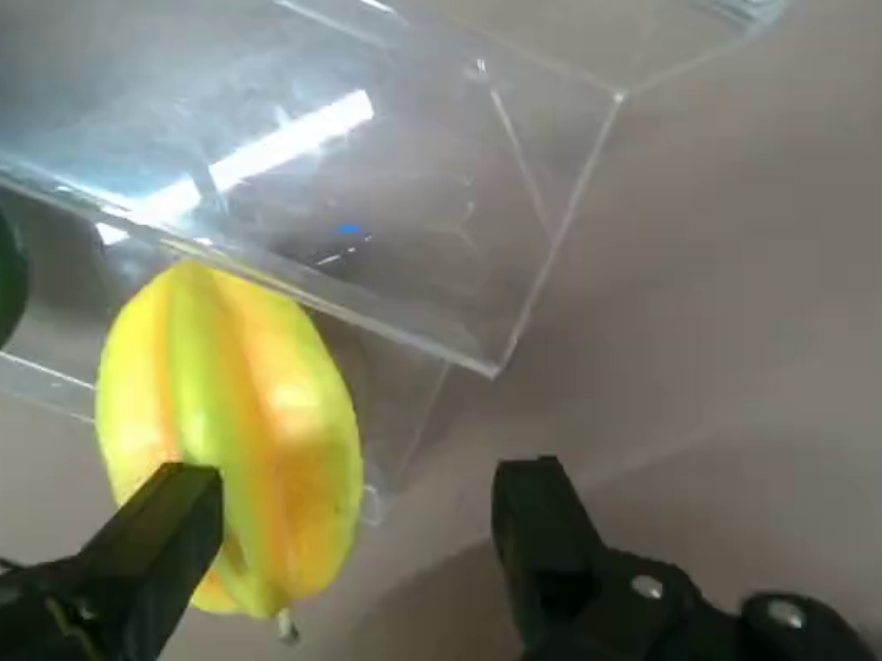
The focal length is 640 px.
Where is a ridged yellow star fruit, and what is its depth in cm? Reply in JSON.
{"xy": [220, 375], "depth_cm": 16.9}
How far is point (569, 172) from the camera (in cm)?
24.9
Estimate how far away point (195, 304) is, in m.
0.17
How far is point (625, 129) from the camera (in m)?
0.25
